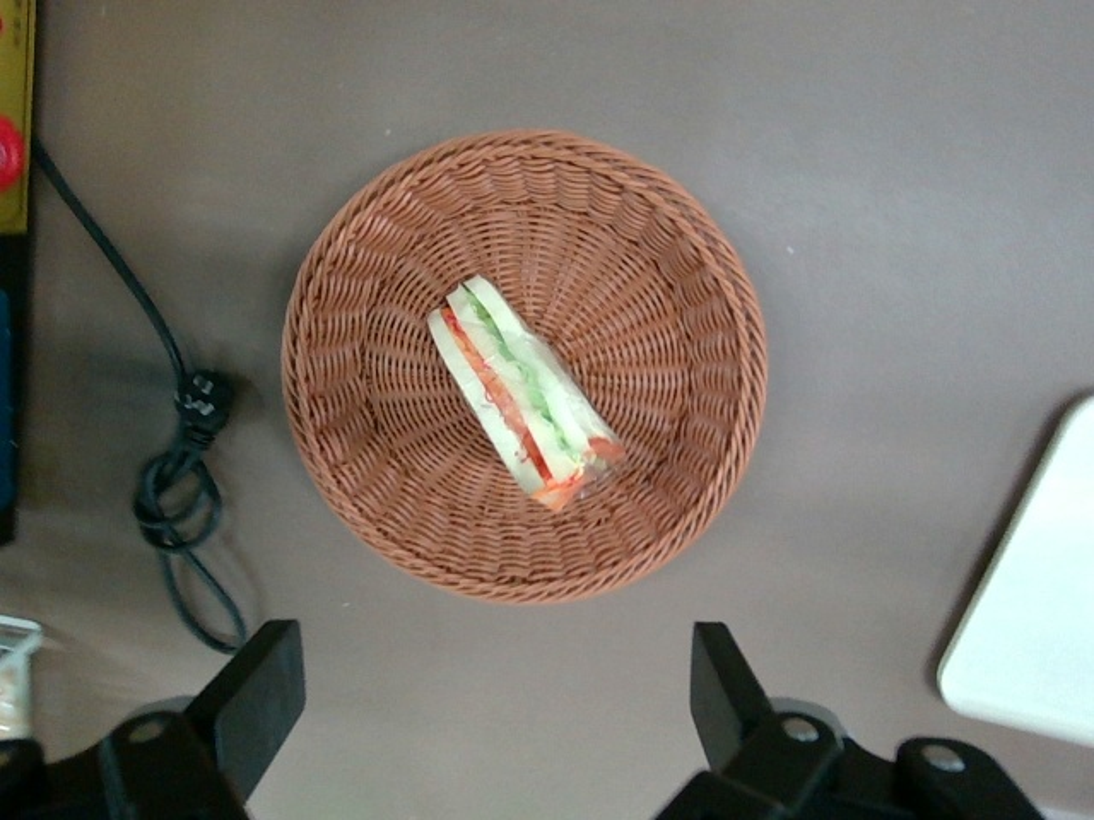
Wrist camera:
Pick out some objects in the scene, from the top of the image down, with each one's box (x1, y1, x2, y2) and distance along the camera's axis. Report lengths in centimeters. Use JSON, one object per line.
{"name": "round wicker basket", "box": [282, 132, 766, 603], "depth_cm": 42.3}
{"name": "wrapped sandwich", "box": [427, 277, 622, 511], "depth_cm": 34.8}

